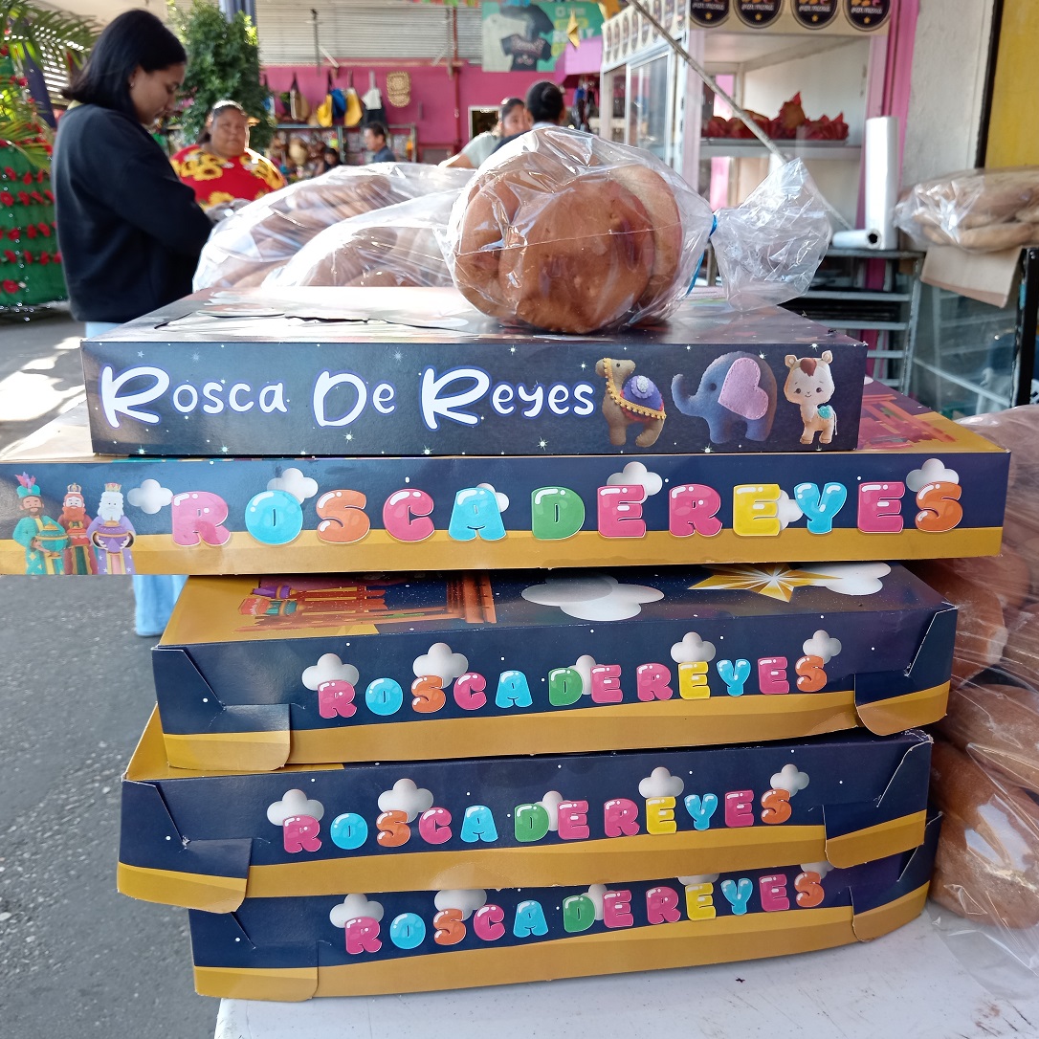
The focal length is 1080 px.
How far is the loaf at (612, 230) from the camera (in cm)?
78.8
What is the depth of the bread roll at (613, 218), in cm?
78.8
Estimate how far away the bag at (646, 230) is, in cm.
78.8
